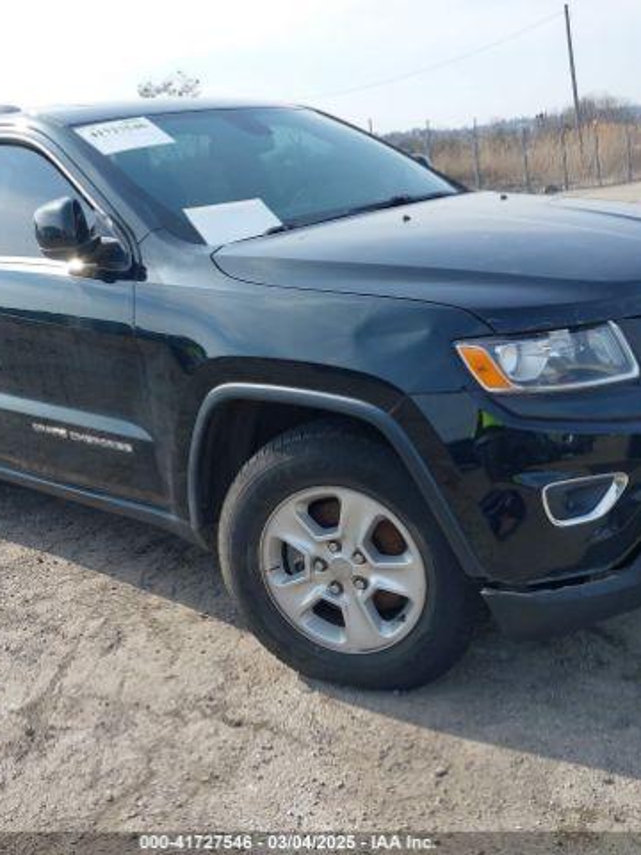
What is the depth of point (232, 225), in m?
3.486
